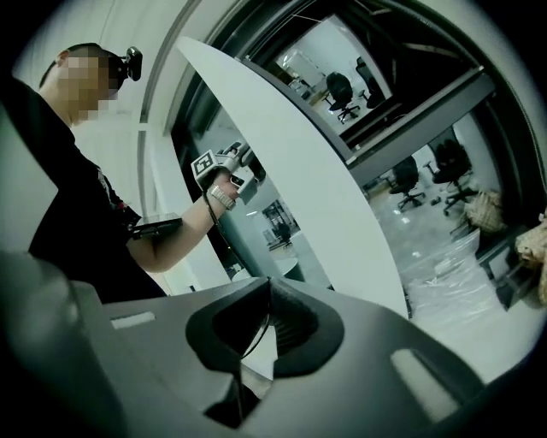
- The spot at pixel [357, 106] is it farther from camera than the spot at pixel [260, 103]? Yes or no?
- yes
- I need to know which is nearer the camera, the spot at pixel [189, 271] or the spot at pixel [347, 205]. Reply in plain English.
- The spot at pixel [347, 205] sits closer.
- Distance of the spot at pixel [355, 145] from the lens? Reply in plain English.
- The camera is 834 mm from the spot at pixel [355, 145].
- Estimate how far from the lens the spot at pixel [306, 204] is. Reply in plain English.
- Maybe 164 mm.
- I'd like the distance from the camera to the spot at pixel [255, 133]. Reply in plain English.
- Approximately 184 mm.
- What's the distance between the spot at pixel [255, 133] and the spot at pixel [260, 103]? Reply in plain English.
- My estimate is 48 mm.
